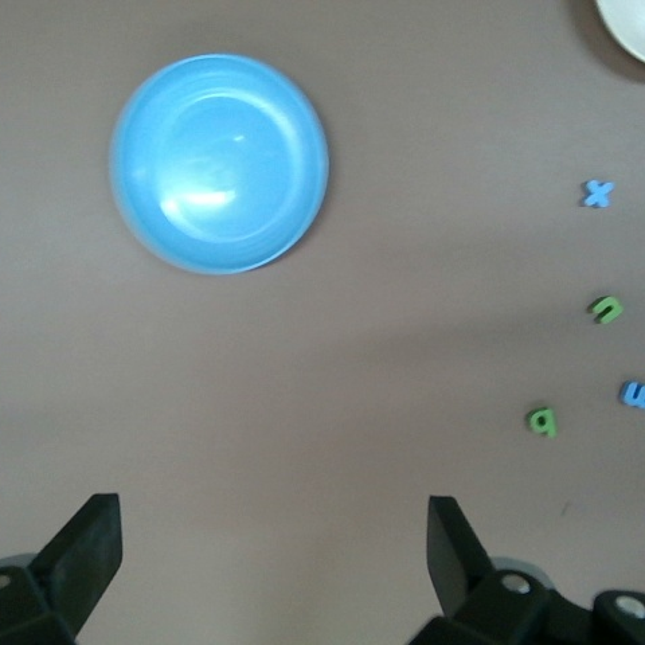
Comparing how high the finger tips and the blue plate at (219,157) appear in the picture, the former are lower.
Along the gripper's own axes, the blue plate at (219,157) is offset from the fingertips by 7.5 centimeters left, 19.7 centimeters up and 35.8 centimeters forward.
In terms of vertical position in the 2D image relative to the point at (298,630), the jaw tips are further up.
